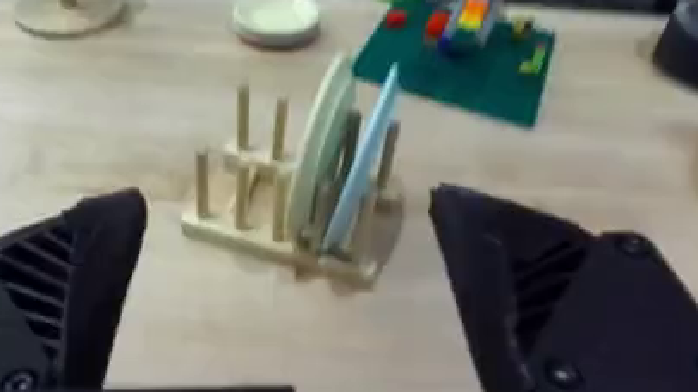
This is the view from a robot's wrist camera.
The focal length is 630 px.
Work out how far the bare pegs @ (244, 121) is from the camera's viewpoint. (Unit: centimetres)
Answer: 41.7 cm
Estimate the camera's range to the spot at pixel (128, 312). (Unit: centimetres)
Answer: 36.0 cm
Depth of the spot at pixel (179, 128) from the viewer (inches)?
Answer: 18.6 in
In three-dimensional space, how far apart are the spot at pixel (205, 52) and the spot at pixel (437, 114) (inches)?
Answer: 8.3 in
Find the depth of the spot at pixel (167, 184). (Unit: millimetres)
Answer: 432 mm
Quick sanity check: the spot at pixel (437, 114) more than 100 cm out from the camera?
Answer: nope
